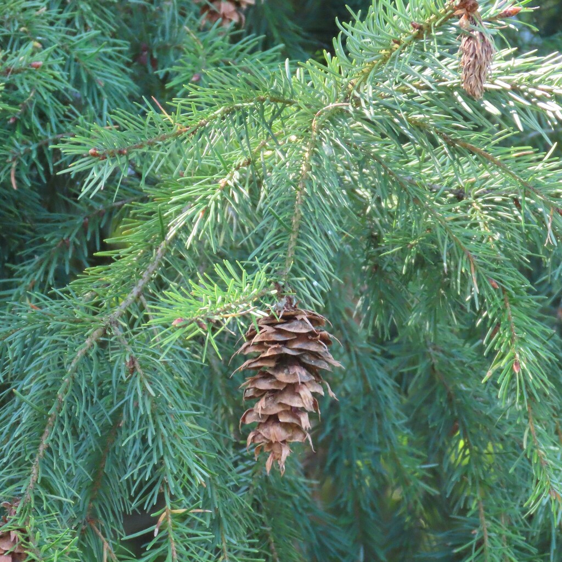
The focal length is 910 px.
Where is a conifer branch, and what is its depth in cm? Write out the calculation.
Location: (80, 355)
Endpoints: (22, 504), (164, 240)
Size in pixels = sqrt((164 - 22)^2 + (504 - 240)^2) = 300 px
Physical size: about 13.4 cm
Distance from the camera = focal length * physical size / size in pixels = 910 * 13.4 / 300 = 40.6 cm
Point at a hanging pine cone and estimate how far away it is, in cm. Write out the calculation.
Location: (285, 378)
Endpoints: (268, 472), (296, 305)
Size in pixels = sqrt((296 - 268)^2 + (472 - 305)^2) = 169 px
Physical size: about 7.1 cm
Distance from the camera = focal length * physical size / size in pixels = 910 * 7.1 / 169 = 38.2 cm
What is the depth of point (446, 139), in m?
0.423
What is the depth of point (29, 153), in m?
0.503
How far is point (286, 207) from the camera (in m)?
0.424
